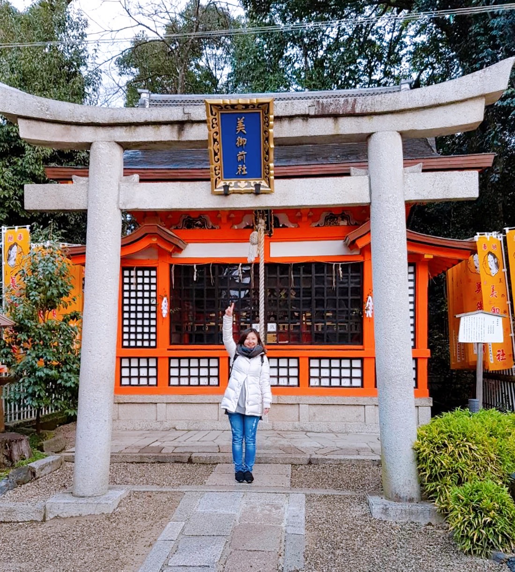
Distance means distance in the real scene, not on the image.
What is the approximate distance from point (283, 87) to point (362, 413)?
44.4 ft

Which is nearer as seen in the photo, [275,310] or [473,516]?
[473,516]

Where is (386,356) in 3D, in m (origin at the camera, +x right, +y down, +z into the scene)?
(1.30, 0.71, 4.48)

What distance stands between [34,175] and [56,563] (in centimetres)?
1252

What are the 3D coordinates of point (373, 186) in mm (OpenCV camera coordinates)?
(1217, -1043, 4633)

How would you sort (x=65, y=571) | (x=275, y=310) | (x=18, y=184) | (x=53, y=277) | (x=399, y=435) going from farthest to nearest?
(x=18, y=184) > (x=275, y=310) > (x=53, y=277) > (x=399, y=435) > (x=65, y=571)

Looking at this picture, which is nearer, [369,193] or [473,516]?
[473,516]

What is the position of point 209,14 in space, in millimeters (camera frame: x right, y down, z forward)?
(-2213, -12644, 20625)

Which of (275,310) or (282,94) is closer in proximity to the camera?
(275,310)

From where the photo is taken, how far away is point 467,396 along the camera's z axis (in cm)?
1050

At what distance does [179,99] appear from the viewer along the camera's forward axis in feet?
45.1

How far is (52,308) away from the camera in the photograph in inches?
282

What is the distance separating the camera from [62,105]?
4770 millimetres

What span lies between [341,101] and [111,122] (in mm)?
2456

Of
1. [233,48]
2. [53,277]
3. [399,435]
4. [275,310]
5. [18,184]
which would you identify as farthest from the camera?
[233,48]

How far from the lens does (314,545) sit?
3.78 meters

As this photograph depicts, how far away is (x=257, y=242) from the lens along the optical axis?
5.90 m

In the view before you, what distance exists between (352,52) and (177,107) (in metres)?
14.6

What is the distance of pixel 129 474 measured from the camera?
5.71m

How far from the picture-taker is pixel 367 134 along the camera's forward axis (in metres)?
4.69

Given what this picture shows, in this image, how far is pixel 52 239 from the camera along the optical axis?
7.84 meters

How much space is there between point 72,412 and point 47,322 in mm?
1441

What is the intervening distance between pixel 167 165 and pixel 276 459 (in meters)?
6.08
